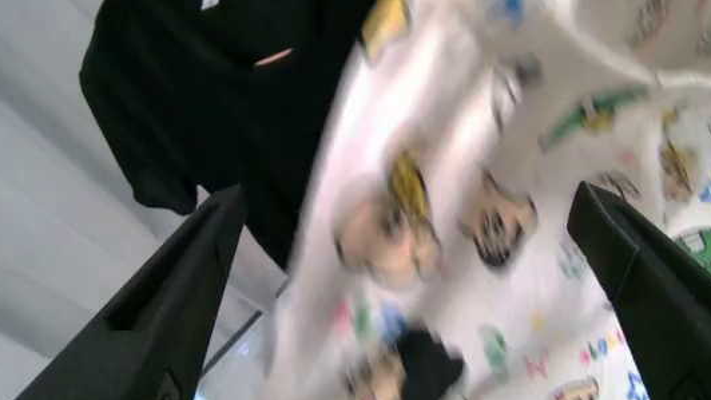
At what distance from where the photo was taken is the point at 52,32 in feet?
3.240

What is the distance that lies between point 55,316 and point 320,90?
1.162 meters

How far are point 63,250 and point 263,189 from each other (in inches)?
34.64

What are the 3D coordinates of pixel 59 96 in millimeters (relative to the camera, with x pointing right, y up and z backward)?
(-695, 242, -1044)

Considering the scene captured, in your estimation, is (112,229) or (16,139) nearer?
(16,139)

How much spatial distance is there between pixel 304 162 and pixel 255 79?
0.119 metres

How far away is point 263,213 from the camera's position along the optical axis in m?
0.619

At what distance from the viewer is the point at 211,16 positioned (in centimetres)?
40.7

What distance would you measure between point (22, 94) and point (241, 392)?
3.315 ft

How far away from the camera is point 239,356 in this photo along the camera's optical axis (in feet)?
4.839

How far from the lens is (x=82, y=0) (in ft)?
3.248

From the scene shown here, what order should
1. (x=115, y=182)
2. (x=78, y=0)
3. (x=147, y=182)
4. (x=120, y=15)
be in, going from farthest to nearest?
(x=115, y=182) > (x=78, y=0) > (x=147, y=182) > (x=120, y=15)

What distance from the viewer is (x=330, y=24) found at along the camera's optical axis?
0.402m

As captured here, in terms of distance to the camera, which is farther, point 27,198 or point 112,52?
point 27,198

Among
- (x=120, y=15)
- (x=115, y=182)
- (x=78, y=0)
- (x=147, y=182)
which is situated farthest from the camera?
(x=115, y=182)

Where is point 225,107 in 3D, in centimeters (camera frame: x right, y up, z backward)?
(-14.0, 10.0, -47.6)

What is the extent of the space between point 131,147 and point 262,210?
7.15 inches

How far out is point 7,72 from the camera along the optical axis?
97.0cm

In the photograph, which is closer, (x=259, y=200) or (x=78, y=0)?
(x=259, y=200)

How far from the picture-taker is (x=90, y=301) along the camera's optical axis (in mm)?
1247

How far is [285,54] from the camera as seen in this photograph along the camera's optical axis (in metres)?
0.427

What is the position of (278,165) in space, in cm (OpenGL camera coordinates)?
(-9.4, 4.3, -54.6)

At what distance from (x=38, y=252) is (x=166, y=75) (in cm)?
95.0
